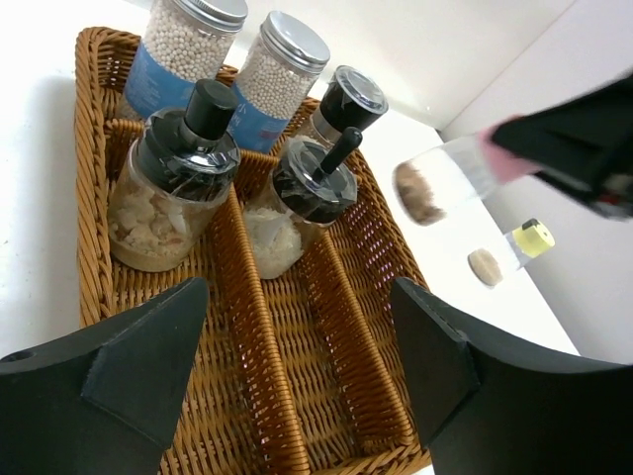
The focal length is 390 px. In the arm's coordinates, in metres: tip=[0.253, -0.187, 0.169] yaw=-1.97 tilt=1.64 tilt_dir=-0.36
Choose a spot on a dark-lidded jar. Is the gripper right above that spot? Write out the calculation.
Dark-lidded jar: pixel (179, 172)
Going straight down, the gripper lands at: (169, 410)
Offset right in the image ≈ -0.053 m, ignoring height (the point only appears right of the landing spot because of the viewpoint)
Offset up in the image ≈ 0.084 m
Image right, in the arm's axes = (cos(yaw), sin(yaw)) = (cos(-1.97), sin(-1.97)) = (-0.389, -0.921)
Image up, in the arm's axes = (-sin(yaw), cos(yaw)) = (0.921, -0.389)
Move = offset right × image right + offset up × image up = -0.053 × (-0.389, -0.921) + 0.084 × (0.921, -0.389) = (0.098, 0.016) m
Goal = tip + move = (0.253, -0.187) + (0.098, 0.016) = (0.351, -0.171) m
Distance to move = √(0.098² + 0.016²) = 0.099 m
Lined up (within 0.02 m)? 0.099 ≥ 0.02, so no
